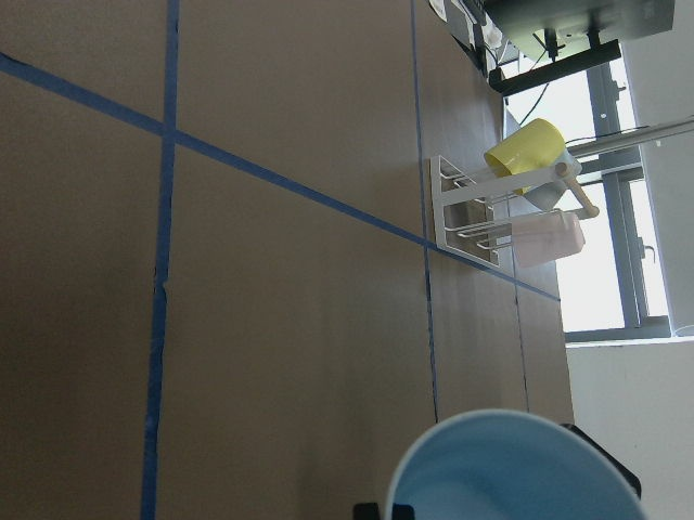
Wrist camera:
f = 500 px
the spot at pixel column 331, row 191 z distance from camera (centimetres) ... 49
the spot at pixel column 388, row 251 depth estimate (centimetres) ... 57
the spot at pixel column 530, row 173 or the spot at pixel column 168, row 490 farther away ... spot at pixel column 530, row 173
